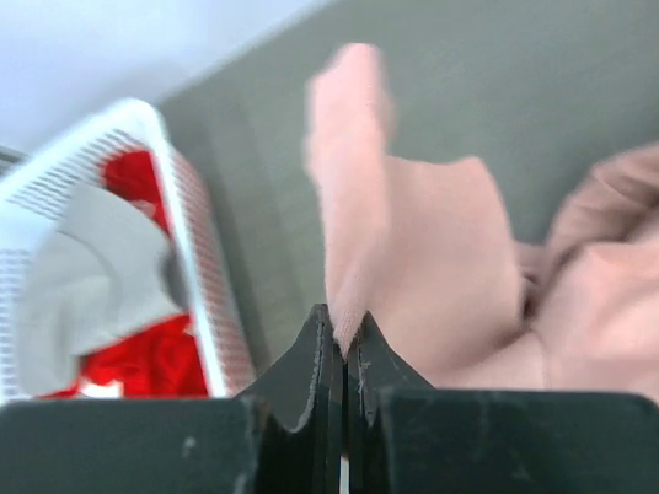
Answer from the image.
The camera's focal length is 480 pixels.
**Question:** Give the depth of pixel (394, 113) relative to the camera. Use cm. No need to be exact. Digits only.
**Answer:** 44

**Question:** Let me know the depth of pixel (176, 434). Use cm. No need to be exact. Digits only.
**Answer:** 3

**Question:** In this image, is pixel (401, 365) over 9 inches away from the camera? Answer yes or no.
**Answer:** No

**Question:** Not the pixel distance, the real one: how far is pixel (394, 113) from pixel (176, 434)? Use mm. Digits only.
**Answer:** 439

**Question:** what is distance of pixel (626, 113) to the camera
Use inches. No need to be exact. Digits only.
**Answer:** 14

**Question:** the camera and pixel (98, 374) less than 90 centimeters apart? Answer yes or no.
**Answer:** Yes

